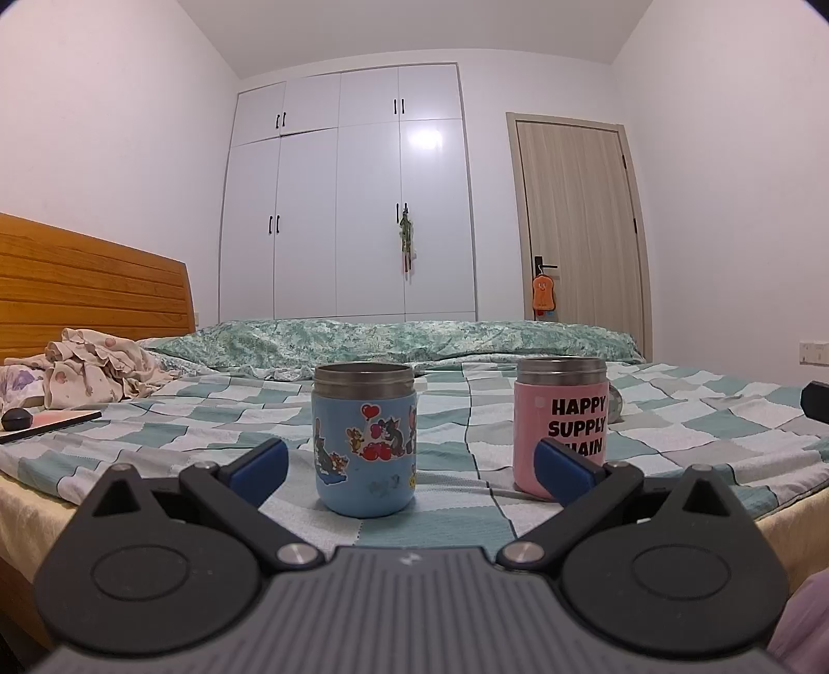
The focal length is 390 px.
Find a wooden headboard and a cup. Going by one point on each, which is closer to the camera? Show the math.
Wooden headboard: pixel (142, 281), depth ≈ 156.4 cm
Cup: pixel (363, 406), depth ≈ 26.4 cm
Compare the depths: 26.4 < 156.4
Closer to the camera: cup
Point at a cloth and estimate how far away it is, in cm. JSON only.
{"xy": [90, 366], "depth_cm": 74.1}
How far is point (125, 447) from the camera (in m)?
0.377
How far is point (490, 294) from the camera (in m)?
2.380
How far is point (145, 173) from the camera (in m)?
1.579
